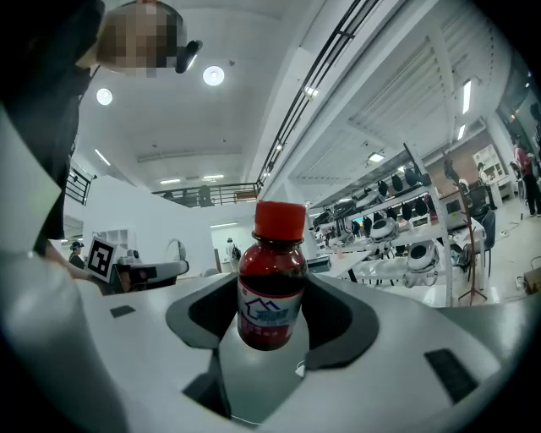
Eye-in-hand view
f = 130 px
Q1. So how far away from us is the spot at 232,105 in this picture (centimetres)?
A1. 360.4

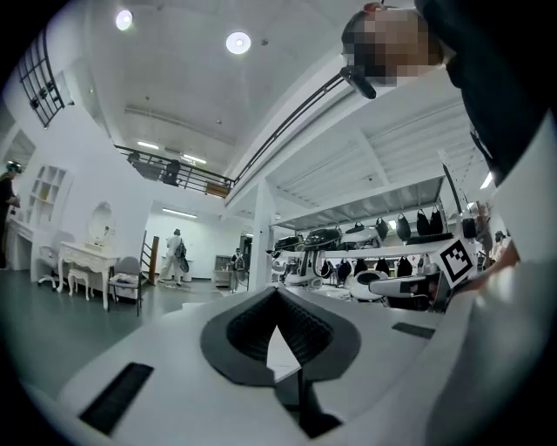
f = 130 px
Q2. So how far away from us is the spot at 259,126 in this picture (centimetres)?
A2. 362.5

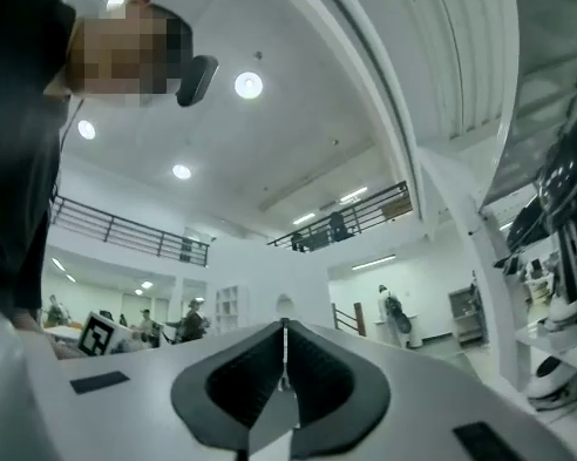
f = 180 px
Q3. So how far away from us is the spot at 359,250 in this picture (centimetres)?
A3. 425.4

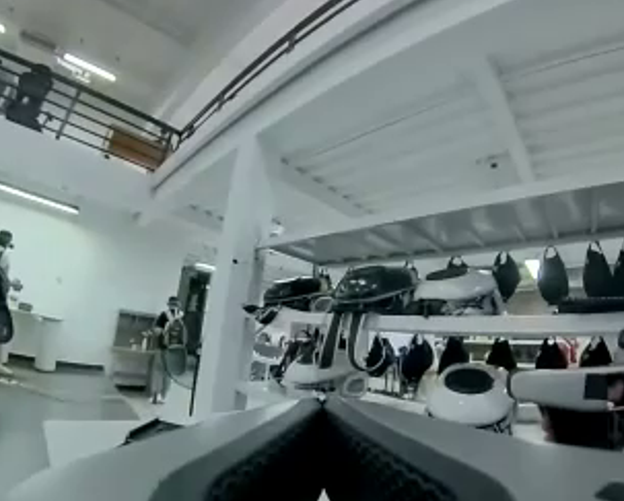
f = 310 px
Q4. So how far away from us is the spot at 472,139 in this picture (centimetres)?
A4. 219.6

